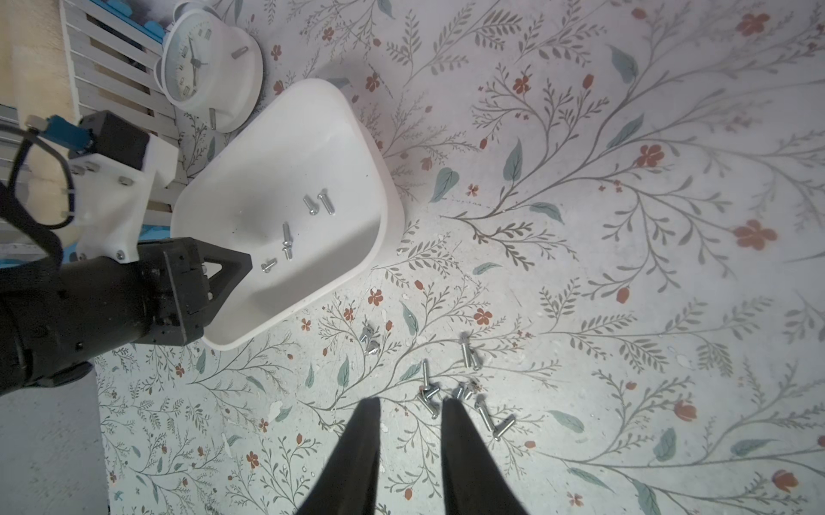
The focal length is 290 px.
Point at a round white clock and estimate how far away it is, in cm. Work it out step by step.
Pixel: (210, 65)
Edges: (165, 39), (258, 96)
Apparent size = sqrt((258 - 165)^2 + (96 - 39)^2) = 109 px
True size: about 12.3 cm
Depth = focal length * true size / apparent size = 290 * 12.3 / 109 = 32.7 cm
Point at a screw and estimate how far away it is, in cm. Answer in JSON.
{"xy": [419, 398], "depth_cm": 26.8}
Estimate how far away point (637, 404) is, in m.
0.207
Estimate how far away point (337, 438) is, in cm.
30.7
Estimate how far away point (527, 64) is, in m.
0.237
